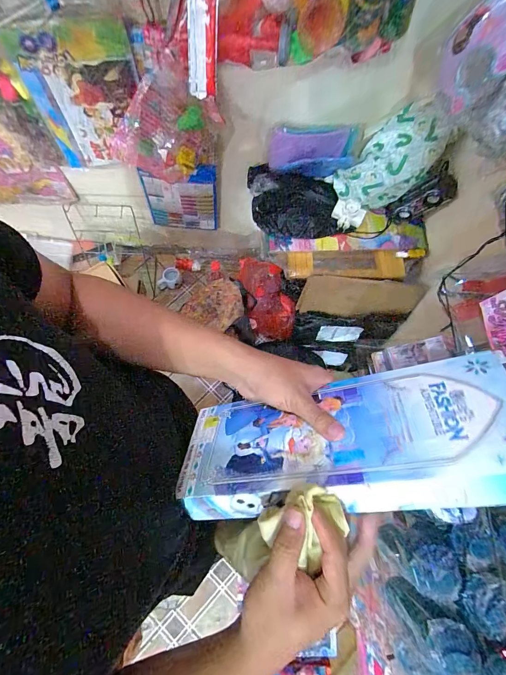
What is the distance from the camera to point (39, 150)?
89.8cm

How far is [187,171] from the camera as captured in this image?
0.90m

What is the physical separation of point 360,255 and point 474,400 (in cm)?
78.4

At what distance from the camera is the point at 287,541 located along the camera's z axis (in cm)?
25.0

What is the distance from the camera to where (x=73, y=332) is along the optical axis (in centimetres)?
35.1

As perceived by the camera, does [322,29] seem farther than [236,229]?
No

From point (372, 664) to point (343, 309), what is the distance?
3.974ft

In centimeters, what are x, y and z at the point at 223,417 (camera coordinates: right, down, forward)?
(-3.7, 9.8, 39.0)

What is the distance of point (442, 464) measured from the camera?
0.25m

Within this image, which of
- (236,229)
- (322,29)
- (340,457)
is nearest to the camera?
(340,457)

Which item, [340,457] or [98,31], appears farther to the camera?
[98,31]

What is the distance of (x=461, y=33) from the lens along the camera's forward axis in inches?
20.82

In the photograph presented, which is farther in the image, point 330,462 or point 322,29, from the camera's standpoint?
point 322,29

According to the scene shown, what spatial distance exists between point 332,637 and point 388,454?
1312mm

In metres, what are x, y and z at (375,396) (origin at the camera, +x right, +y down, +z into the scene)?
(0.120, 0.059, 0.324)

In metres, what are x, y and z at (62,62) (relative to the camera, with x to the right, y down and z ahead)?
(-0.415, -0.596, 0.706)

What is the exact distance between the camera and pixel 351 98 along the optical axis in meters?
0.85

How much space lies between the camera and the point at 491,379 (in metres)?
0.29

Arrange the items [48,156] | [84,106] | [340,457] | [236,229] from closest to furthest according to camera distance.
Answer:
[340,457] → [84,106] → [48,156] → [236,229]

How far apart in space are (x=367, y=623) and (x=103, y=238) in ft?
5.64

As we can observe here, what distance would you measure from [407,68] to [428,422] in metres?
0.89

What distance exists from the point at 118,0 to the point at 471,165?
0.83 metres

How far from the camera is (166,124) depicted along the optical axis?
0.81 meters
